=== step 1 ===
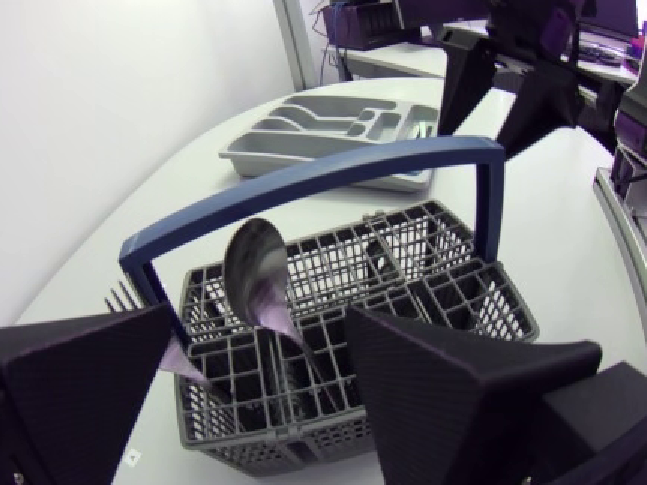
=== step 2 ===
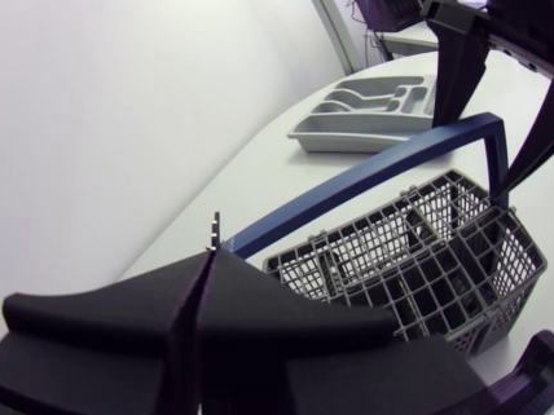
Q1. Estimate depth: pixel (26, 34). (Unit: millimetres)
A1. about 368 mm

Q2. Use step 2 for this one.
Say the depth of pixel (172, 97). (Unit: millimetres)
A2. about 682 mm

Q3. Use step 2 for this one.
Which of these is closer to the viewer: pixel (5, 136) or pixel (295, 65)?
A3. pixel (5, 136)

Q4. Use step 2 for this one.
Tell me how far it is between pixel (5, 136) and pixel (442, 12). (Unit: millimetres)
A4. about 690 mm

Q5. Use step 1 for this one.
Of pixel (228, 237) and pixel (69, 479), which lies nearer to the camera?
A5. pixel (69, 479)

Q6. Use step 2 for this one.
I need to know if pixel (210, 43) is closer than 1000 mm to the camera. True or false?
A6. true

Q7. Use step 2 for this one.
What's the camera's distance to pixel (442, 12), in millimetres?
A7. about 139 mm

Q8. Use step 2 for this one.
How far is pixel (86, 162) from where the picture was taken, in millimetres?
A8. about 531 mm

